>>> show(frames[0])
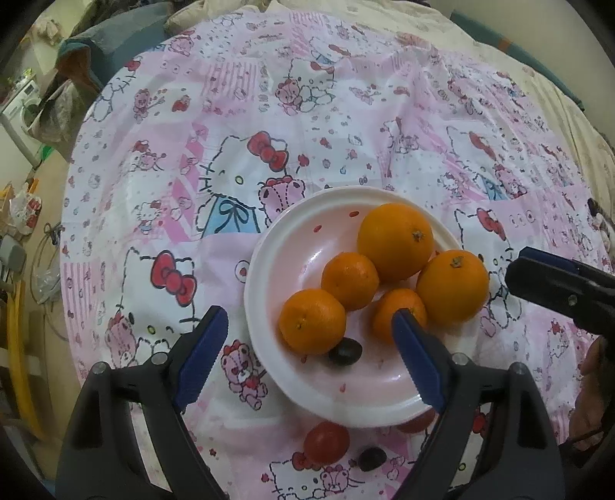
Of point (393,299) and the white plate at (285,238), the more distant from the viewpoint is the white plate at (285,238).
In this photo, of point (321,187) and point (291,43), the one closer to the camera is point (321,187).
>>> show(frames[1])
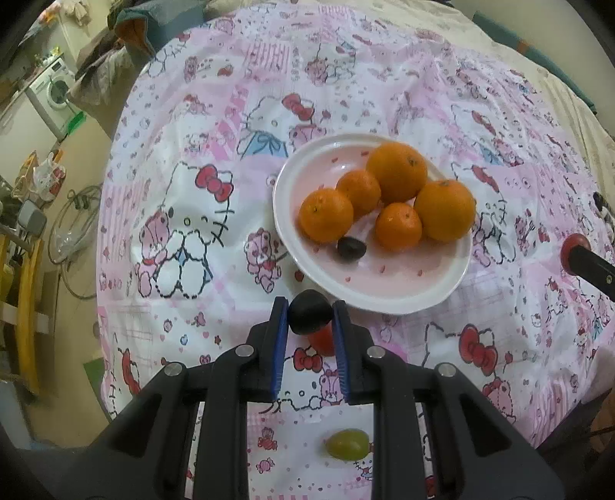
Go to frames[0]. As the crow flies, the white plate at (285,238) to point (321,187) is 67 mm.
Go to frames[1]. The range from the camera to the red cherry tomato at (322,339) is 160 mm.
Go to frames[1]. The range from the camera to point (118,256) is 211 mm.
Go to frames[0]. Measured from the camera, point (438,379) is 60 mm away.
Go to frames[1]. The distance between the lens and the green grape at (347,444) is 124 mm.
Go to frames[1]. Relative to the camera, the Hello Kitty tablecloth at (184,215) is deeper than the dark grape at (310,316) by 83 mm.
